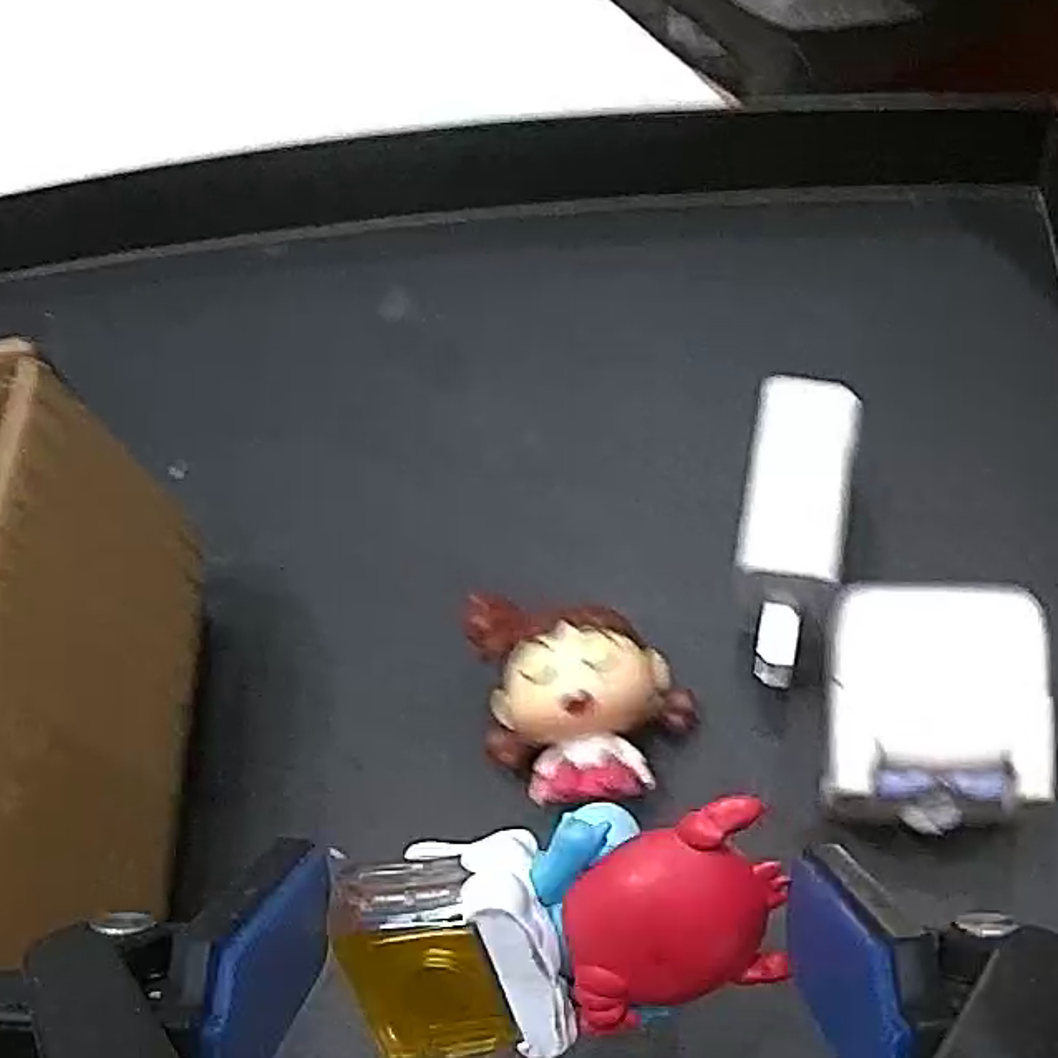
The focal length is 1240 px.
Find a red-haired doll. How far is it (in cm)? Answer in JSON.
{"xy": [579, 694], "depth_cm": 23.8}
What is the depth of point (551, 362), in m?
0.311
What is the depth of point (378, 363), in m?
0.320
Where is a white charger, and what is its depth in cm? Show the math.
Position in the image: (796, 503)
Endpoints: (772, 687), (811, 380)
Size in the image = sqrt((811 - 772)**2 + (687 - 380)**2) = 309 px
Physical size ~ 6.5 cm
Depth = focal length * physical size / size in the image = 1240 * 6.5 / 309 = 26.1 cm
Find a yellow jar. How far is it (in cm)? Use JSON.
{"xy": [422, 960], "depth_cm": 13.1}
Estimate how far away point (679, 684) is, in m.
0.267
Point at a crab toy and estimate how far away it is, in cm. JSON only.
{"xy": [665, 927], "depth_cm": 12.8}
